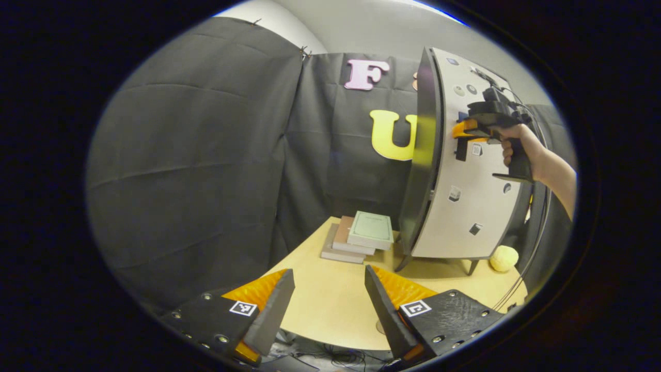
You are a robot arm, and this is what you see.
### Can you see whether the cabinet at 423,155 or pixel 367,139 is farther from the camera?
Pixel 367,139

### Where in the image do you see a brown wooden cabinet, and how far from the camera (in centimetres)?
No brown wooden cabinet in view, so I can't say.

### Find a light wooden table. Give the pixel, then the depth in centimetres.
330,310, 34.1cm

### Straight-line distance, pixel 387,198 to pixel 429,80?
71.3cm

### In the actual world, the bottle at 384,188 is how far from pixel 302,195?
There isn't a bottle in this view.

